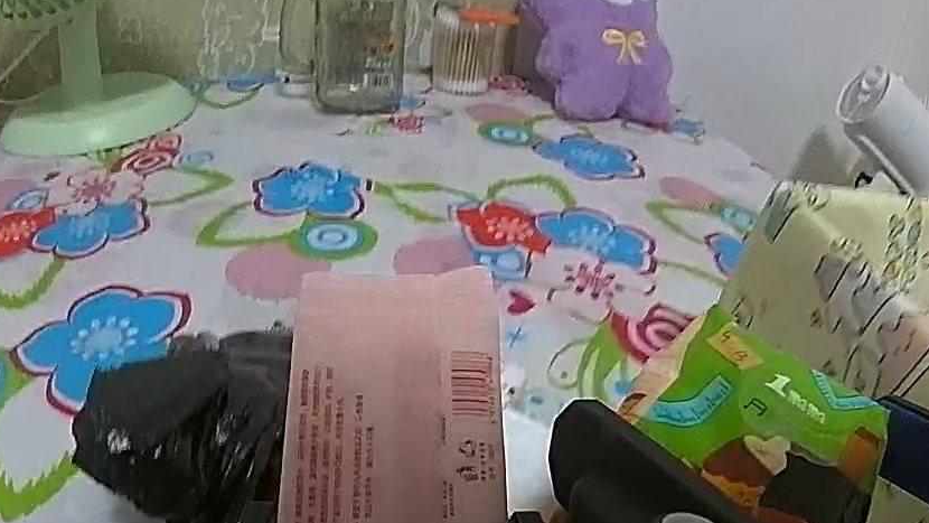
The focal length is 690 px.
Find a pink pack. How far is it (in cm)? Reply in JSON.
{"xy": [390, 516], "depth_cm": 10.9}
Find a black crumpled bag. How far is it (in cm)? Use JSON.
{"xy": [186, 449], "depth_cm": 18.1}
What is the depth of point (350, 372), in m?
0.122
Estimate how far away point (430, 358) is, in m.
0.123
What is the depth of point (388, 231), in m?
0.379
